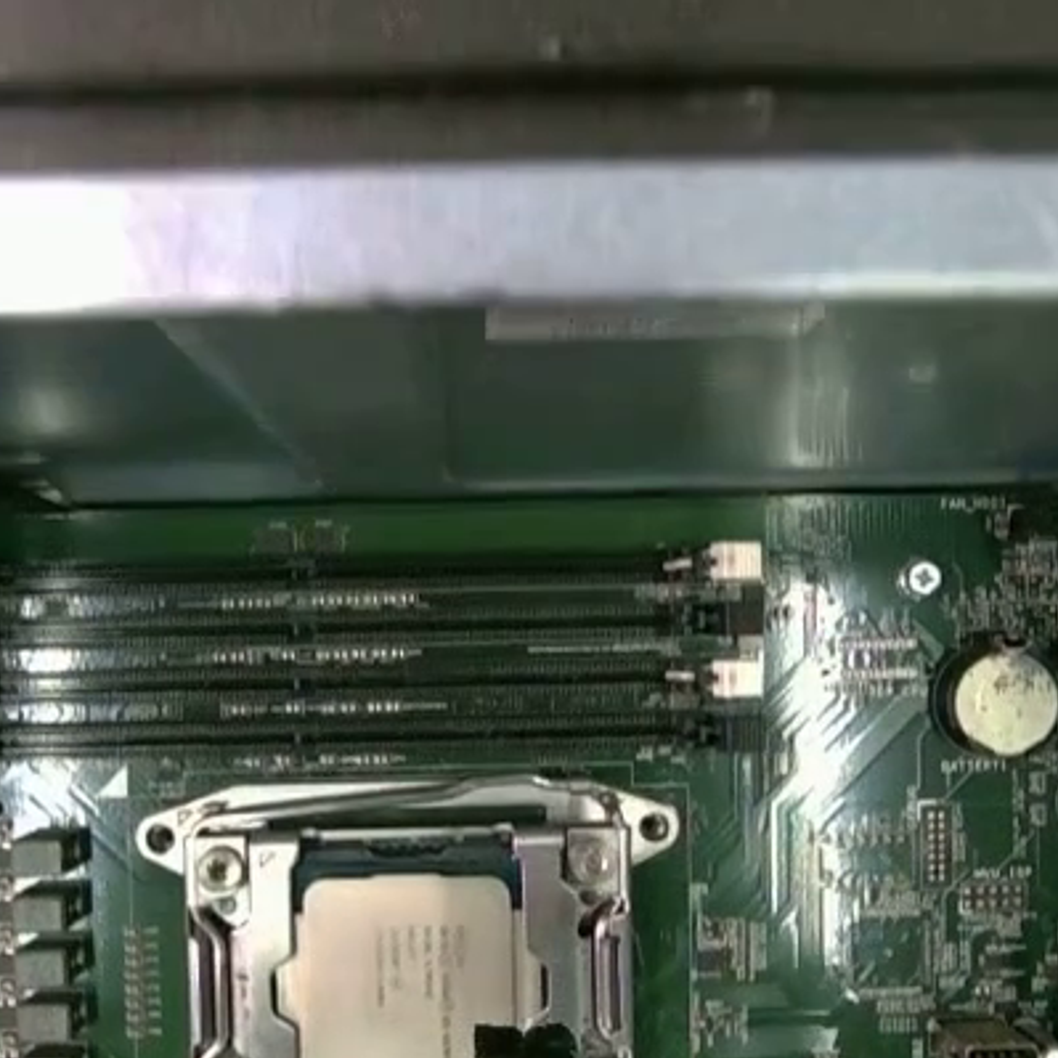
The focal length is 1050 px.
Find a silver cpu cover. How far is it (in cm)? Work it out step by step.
Pixel: (343, 987)
Opposite edges: (190, 982), (630, 970)
Size in the image = sqrt((630 - 190)**2 + (982 - 970)**2) = 440 px
Real size ~ 8.2 cm
Distance = focal length * real size / size in the image = 1050 * 8.2 / 440 = 19.6 cm
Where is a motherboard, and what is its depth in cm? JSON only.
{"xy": [738, 788], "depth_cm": 20.2}
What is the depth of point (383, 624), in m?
0.20
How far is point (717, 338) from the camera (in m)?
0.10
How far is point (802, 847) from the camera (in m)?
0.20
